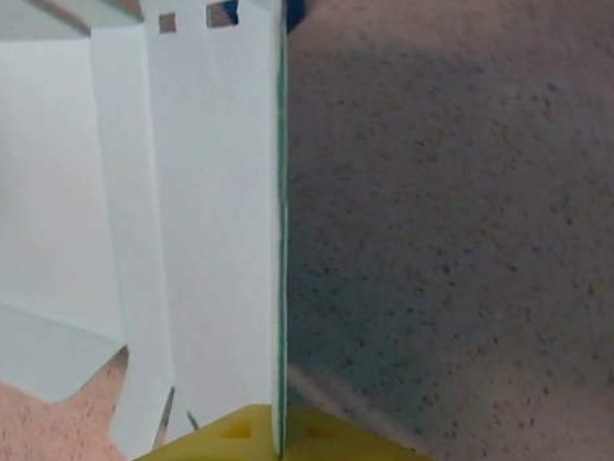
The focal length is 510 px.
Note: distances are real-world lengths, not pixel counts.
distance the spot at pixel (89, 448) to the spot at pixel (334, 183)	20 centimetres
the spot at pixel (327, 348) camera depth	24 centimetres
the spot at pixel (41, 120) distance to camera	21 centimetres
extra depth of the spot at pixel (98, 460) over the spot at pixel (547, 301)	5 centimetres
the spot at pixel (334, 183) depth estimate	28 centimetres
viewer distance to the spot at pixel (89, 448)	27 centimetres
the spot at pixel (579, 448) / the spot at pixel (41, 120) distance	25 centimetres
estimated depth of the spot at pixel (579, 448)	19 centimetres
